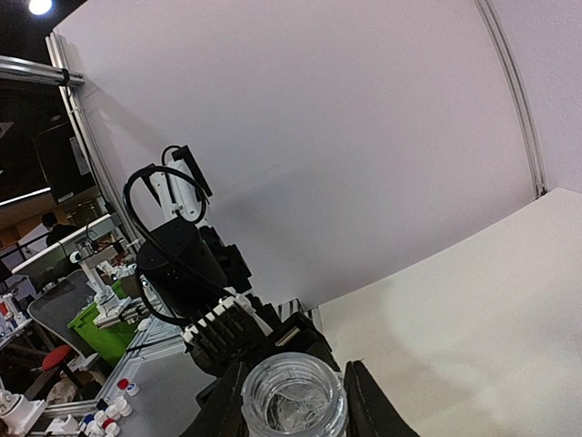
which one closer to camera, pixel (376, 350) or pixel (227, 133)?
pixel (376, 350)

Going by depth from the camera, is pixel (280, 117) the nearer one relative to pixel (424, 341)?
no

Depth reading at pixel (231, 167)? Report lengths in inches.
25.8 in

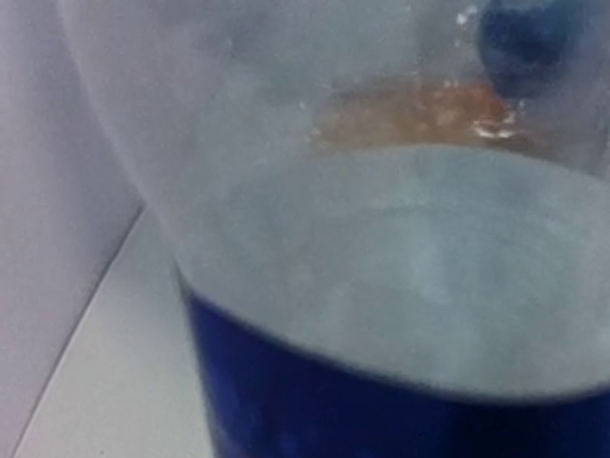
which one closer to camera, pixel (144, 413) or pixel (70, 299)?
pixel (144, 413)

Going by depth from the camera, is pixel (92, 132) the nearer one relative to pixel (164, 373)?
no

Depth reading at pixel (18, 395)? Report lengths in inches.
25.4 in

